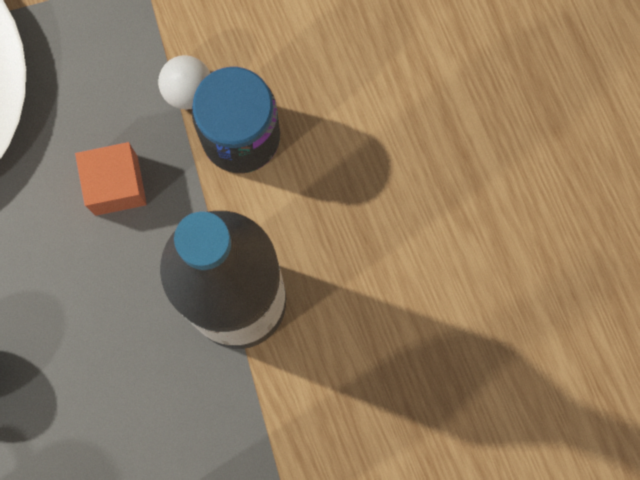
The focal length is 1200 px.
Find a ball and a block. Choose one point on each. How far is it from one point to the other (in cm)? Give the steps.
Ball: pixel (181, 80), depth ~ 93.9 cm
Block: pixel (110, 179), depth ~ 92.5 cm
Difference across the image ~ 9.5 cm
Depth difference = 93.9 - 92.5 = 1.4 cm
Distance = sqrt(difference across the image**2 + depth difference**2) = sqrt(9.5**2 + 1.4**2) = 9.6 cm
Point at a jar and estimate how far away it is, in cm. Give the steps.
Pixel: (236, 119)
Edge pixels: (197, 133), (276, 106)
Size in pixels = sqrt((276 - 197)**2 + (133 - 106)**2) = 83 px
True size ~ 6.2 cm
Depth = focal length * true size / size in pixels = 1200 * 6.2 / 83 = 89.6 cm
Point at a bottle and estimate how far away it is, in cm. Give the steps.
Pixel: (224, 278)
Edge pixels: (188, 320), (266, 233)
Size in pixels = sqrt((266 - 188)**2 + (320 - 233)**2) = 117 px
True size ~ 7.4 cm
Depth = focal length * true size / size in pixels = 1200 * 7.4 / 117 = 75.9 cm
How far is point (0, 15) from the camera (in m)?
0.968
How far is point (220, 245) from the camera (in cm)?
65.5
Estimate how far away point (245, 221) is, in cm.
76.4
